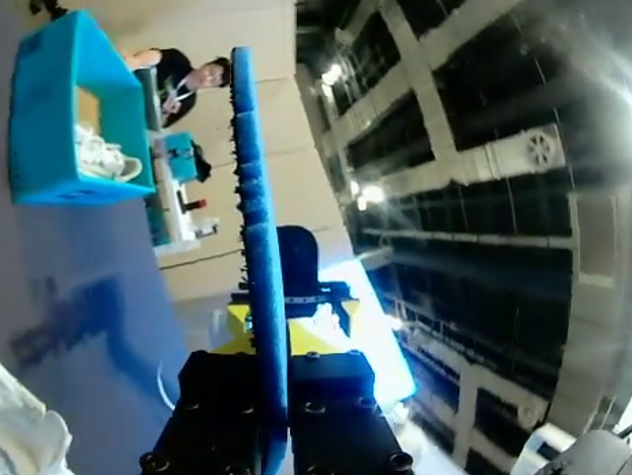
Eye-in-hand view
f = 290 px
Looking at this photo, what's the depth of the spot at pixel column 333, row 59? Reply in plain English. Maybe 18.0 feet.
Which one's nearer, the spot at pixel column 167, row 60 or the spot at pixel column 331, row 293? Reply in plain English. The spot at pixel column 331, row 293, by the look of it.
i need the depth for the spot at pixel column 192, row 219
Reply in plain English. The depth is 6.5 feet.
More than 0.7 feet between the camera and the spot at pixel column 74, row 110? Yes
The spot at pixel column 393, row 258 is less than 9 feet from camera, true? No
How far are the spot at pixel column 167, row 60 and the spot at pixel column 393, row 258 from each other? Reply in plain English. Estimated: 19.0 feet.
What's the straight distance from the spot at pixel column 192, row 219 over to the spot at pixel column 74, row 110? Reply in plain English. ~6.0 feet
